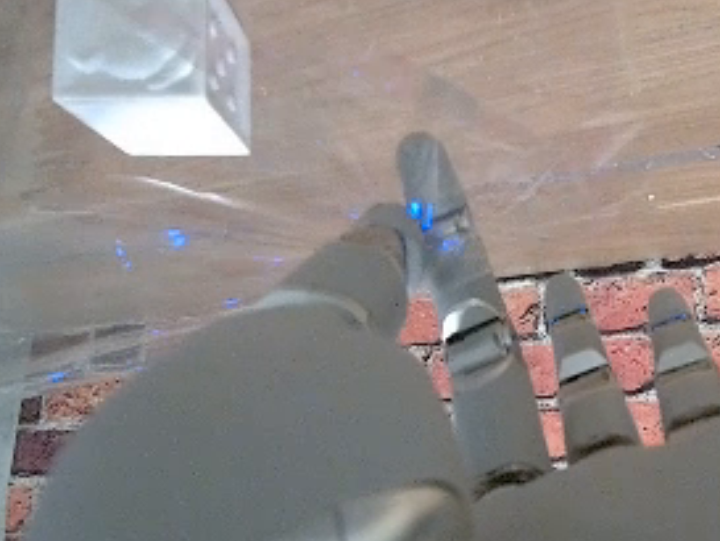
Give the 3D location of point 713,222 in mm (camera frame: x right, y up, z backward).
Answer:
(342, 46, -508)

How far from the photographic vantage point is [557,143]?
385 millimetres

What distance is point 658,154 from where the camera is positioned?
388mm

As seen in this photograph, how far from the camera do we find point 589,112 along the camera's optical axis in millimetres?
347

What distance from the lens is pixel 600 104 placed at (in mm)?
337

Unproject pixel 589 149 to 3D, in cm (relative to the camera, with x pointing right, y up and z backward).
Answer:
(16.0, 7.9, -38.9)

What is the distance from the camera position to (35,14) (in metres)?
0.319

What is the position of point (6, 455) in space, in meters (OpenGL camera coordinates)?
(-0.498, -0.260, -1.060)

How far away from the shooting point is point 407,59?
0.316m

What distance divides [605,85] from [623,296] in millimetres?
392

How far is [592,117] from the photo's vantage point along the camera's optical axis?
0.349 metres

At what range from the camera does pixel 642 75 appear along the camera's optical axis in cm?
30.5

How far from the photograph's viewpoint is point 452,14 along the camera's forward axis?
28.1 centimetres
